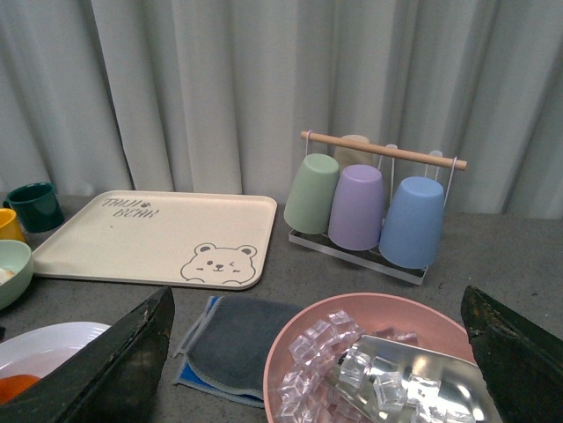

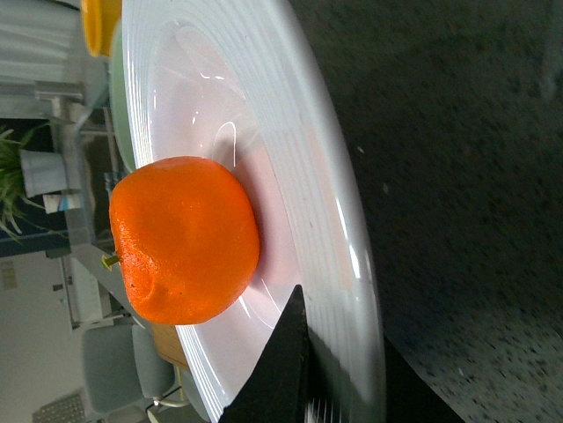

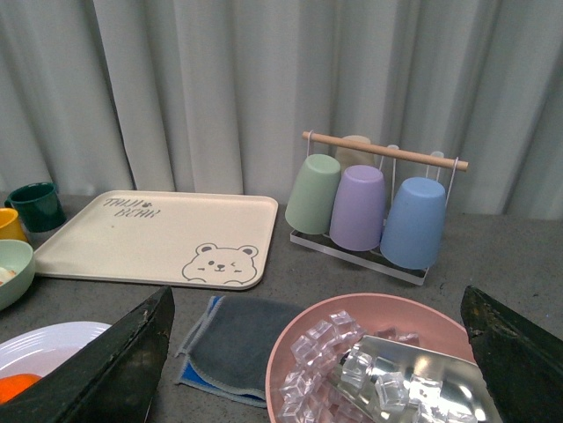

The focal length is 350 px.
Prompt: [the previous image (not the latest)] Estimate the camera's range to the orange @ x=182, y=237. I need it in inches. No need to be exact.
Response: It's about 5 inches away.

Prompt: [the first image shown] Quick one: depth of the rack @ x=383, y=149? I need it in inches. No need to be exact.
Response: 21 inches.

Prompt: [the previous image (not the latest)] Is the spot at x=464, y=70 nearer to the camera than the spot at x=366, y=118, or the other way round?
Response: Pretty sure it's the spot at x=464, y=70.

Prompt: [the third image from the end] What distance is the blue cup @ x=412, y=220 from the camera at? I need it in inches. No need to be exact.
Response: Close to 17 inches.

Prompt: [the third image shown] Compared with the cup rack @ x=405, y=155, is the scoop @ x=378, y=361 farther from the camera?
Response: no

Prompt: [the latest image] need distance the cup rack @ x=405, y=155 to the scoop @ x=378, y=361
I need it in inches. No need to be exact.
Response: I get 12 inches.

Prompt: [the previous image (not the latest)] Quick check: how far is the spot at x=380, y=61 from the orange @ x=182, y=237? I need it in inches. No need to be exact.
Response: It's about 5 inches.

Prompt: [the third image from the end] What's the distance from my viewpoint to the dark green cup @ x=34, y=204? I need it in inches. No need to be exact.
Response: Depth: 25 inches.

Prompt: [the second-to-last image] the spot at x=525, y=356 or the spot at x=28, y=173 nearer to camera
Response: Pretty sure it's the spot at x=525, y=356.

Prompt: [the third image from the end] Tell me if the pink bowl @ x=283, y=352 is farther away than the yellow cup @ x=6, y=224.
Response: no

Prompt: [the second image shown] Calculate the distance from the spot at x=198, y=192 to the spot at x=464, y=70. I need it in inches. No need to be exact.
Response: The distance is about 4 inches.

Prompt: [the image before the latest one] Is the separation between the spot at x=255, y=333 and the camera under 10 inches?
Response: yes

